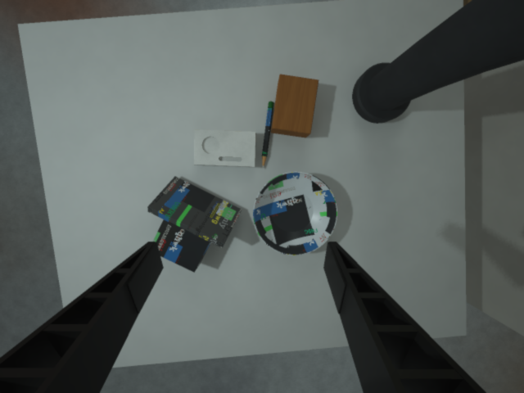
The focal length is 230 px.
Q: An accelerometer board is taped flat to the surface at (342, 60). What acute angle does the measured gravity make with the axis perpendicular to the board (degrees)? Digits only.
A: 0
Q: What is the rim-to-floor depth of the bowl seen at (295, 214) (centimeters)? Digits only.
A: 3
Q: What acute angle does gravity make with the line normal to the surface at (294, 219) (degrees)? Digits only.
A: 0
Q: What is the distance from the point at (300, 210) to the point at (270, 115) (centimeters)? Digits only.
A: 17
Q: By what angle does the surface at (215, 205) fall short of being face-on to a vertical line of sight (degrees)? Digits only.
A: 45
